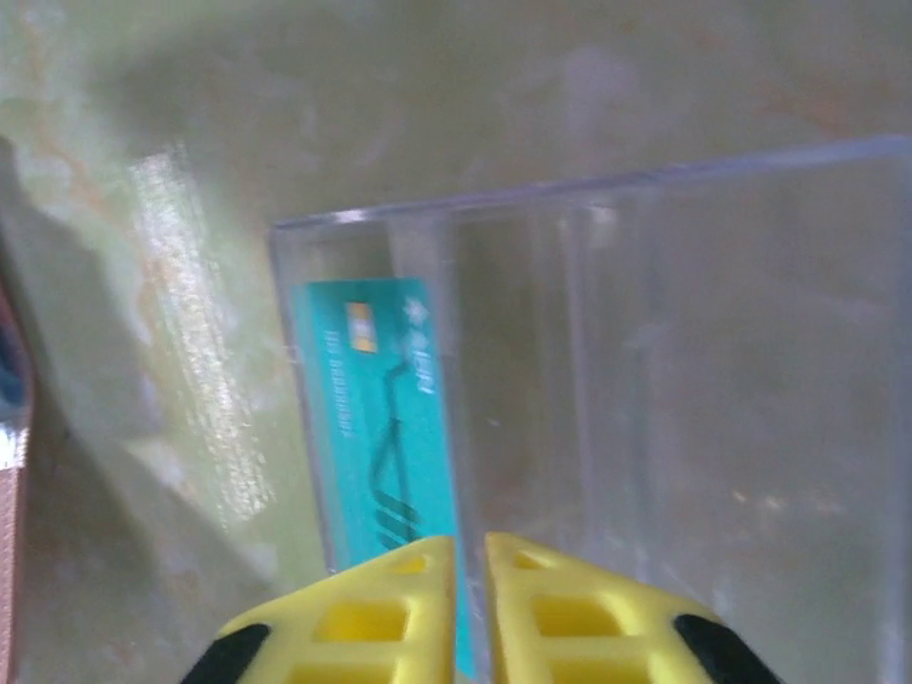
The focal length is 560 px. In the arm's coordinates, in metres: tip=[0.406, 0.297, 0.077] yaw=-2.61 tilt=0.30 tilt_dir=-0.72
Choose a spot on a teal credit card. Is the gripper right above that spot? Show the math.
Teal credit card: at (375, 378)
Spot straight below the gripper: (490, 444)
Offset right in the picture ≈ -0.023 m
Offset up in the picture ≈ 0.025 m
Picture right, in the arm's axes = (cos(yaw), sin(yaw)) = (cos(-2.61), sin(-2.61)) = (-0.862, -0.507)
Picture up, in the arm's axes = (-sin(yaw), cos(yaw)) = (0.507, -0.862)
Move = offset right * picture right + offset up * picture up = -0.023 * (-0.862, -0.507) + 0.025 * (0.507, -0.862) = (0.033, -0.010) m
New position = tip + move = (0.406, 0.297) + (0.033, -0.010) = (0.439, 0.287) m
Distance to move = sqrt(0.033^2 + (-0.010)^2) = 0.034 m
Lined up (within 0.02 m)? 0.034 >= 0.02, so no
